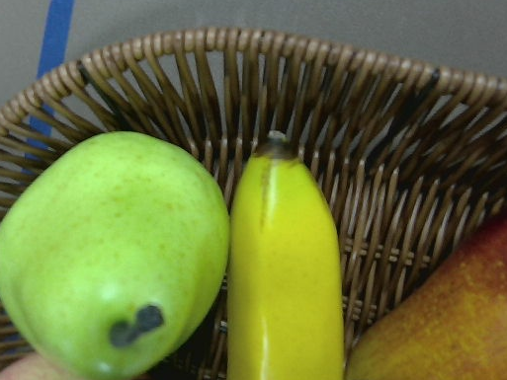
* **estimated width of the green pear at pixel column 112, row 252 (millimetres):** 71
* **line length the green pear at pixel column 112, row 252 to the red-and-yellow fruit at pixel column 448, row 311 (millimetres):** 97
